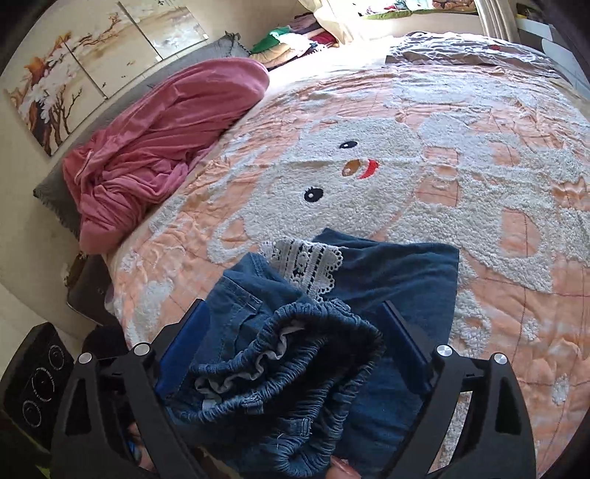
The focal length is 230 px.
Tell me how far into the scene the surface at (305, 100) sits, measured from the camera.
roughly 56.0 centimetres
Along the viewing direction, how far away is the surface at (252, 293)?
roughly 16.2 centimetres
Compute the depth of the surface at (269, 62) in camera coordinates.
roughly 161.3 centimetres
how far away is the surface at (391, 407) from the camera in this shot
roughly 9.3 centimetres
Measured from the camera, is the surface at (388, 74) farther than the surface at (238, 61)? (yes/no)
no
Is it more than 33 centimetres from the camera to the surface at (394, 247)? (yes/no)
no
